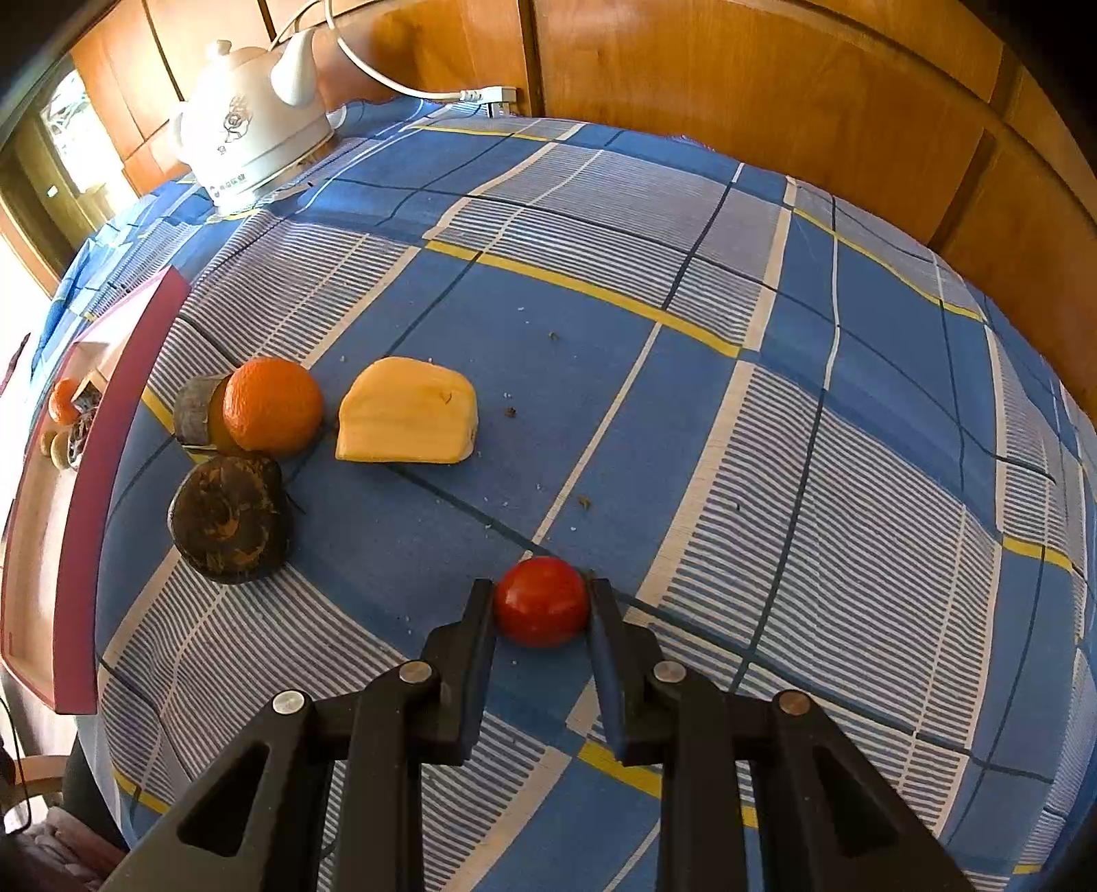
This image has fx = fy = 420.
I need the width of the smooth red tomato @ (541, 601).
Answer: 2.6 cm
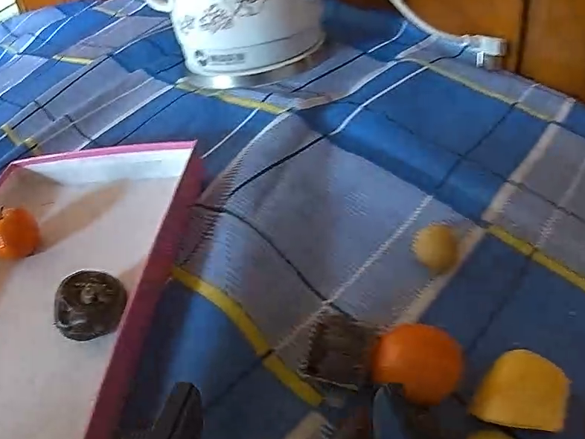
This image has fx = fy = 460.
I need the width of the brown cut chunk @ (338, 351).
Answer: 2.9 cm
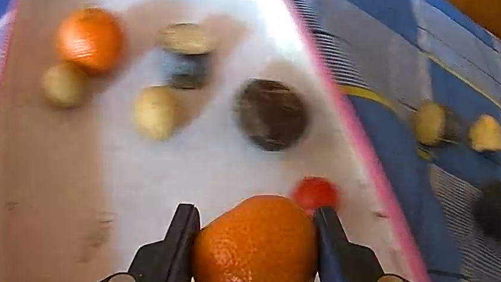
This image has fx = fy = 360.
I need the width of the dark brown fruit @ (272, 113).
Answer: 4.2 cm
